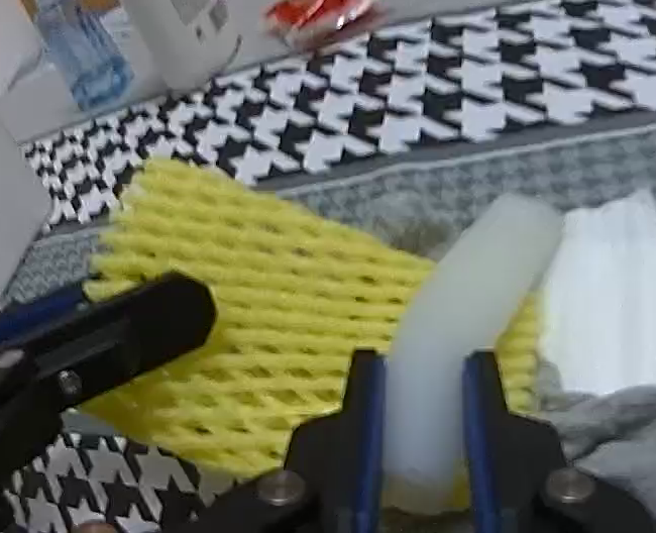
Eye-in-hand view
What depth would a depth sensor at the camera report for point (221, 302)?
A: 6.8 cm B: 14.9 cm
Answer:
B
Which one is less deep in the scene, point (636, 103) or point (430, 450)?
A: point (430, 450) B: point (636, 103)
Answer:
A
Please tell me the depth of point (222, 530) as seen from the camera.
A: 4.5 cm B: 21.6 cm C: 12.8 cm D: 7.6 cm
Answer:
D
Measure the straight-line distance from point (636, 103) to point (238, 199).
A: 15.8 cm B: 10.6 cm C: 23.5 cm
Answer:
A
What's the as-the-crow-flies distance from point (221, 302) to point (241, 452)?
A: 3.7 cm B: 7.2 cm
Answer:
A
